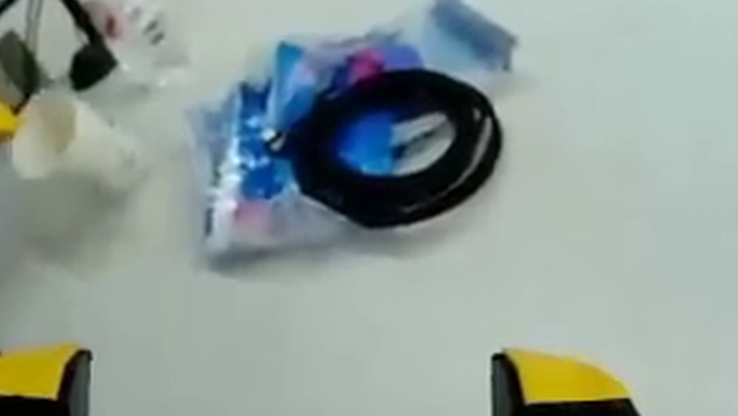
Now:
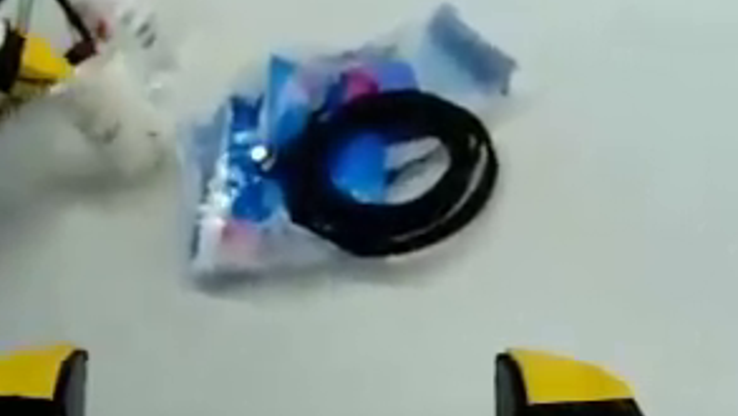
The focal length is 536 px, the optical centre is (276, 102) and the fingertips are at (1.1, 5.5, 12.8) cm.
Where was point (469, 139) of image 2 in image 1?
[474, 113]
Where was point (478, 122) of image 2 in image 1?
[482, 96]
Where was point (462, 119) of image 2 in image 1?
[467, 94]
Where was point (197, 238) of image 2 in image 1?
[211, 218]
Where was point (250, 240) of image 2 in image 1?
[262, 217]
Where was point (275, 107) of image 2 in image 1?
[283, 91]
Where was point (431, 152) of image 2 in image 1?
[437, 127]
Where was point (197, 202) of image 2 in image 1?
[209, 186]
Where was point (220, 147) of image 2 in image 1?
[230, 132]
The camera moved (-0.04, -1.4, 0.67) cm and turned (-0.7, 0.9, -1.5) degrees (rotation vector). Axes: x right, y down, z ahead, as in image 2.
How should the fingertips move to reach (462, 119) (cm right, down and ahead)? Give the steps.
Same point in image 1: (467, 94)
Lens distortion: small
With the camera's turn undone = (467, 94) rotated by (0.7, -0.9, 1.5) degrees = (458, 92)
Shift in y = 92 − 119 = -27 px
Pixels from centre = 92 − 102 = -10 px
Depth = (focal length × move down − pixels from centre × move ahead) ÷ shift = (536 × (-1.4) − (-10) × 0.67) ÷ (-27) = (-750.4 − (-6.7)) ÷ (-27) = -743.7 ÷ (-27) = 27.5 cm
Right of the camera ≈ 9.9 cm
Down from the camera ≈ 0.9 cm
Offset = (right, down, depth) − fingertips = (9.9, 0.9, 27.5) − (1.1, 5.5, 12.8) = (8.8, -4.6, 14.7) cm
If I closed now, would that point be between the fingertips? no
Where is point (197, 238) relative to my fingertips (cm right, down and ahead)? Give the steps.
Same point in image 1: (211, 218)
Lens distortion: small
With the camera's turn undone = (211, 218) rotated by (0.7, -0.9, 1.5) degrees = (200, 210)
Shift in y = 210 − 238 = -28 px
Pixels from centre = 210 − 102 = 108 px
Depth = (focal length × move down − pixels from centre × move ahead) ÷ shift = (536 × (-1.4) − 108 × 0.67) ÷ (-28) = (-750.4 − 72.36) ÷ (-28) = -822.76 ÷ (-28) = 29.4 cm
Right of the camera ≈ -4.5 cm
Down from the camera ≈ 7.7 cm
Offset = (right, down, depth) − fingertips = (-4.5, 7.7, 29.4) − (1.1, 5.5, 12.8) = (-5.6, 2.2, 16.6) cm
If I closed now, would that point be between the fingertips? no
